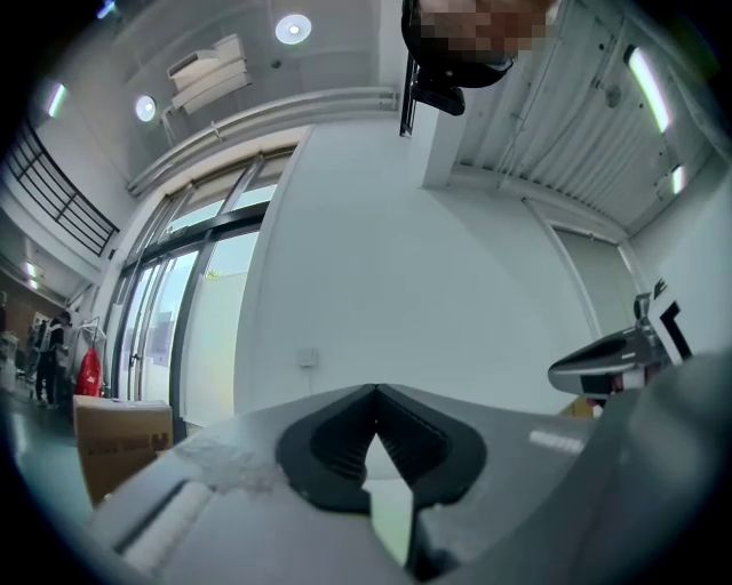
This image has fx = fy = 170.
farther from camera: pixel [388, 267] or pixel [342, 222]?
pixel [342, 222]
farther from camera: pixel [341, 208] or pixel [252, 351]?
pixel [341, 208]
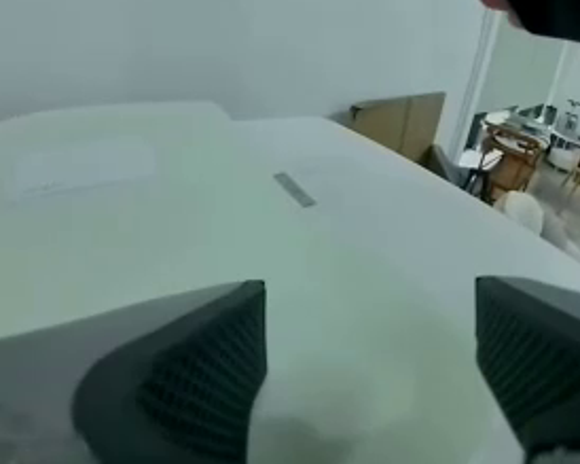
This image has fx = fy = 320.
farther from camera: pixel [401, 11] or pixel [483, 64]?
pixel [483, 64]
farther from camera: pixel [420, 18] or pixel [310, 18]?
pixel [420, 18]
